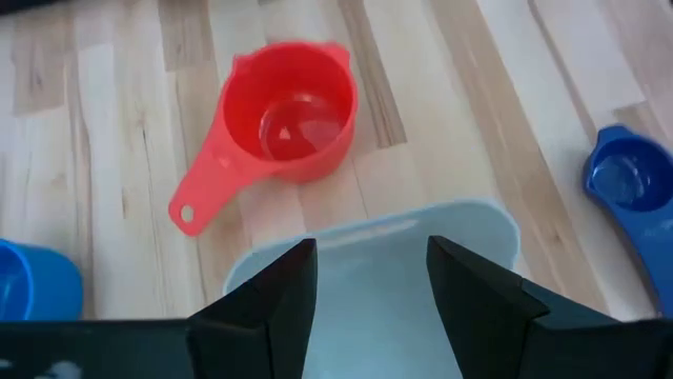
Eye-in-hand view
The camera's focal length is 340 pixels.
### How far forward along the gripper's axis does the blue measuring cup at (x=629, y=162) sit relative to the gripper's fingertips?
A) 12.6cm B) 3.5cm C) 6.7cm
A) 12.6cm

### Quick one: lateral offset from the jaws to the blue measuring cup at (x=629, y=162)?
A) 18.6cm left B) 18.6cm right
B) 18.6cm right

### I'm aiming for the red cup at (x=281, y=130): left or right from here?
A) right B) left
B) left

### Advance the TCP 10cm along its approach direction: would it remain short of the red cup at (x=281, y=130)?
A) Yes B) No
A) Yes

